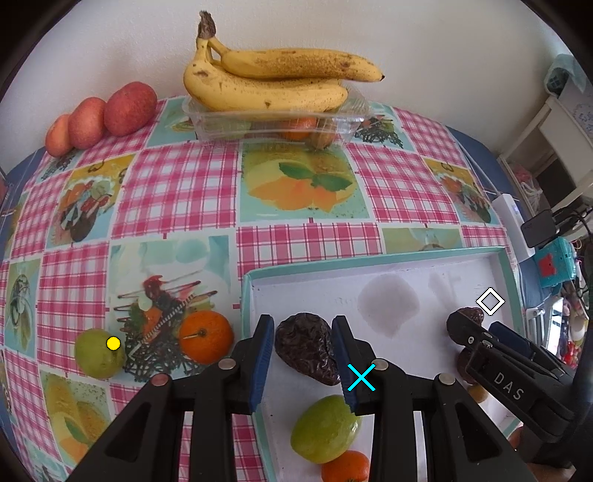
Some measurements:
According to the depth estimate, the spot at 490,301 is 0.19 m from the camera.
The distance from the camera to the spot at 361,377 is 0.07 m.
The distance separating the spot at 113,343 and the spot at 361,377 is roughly 0.15 m.
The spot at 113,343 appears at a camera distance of 0.11 m.
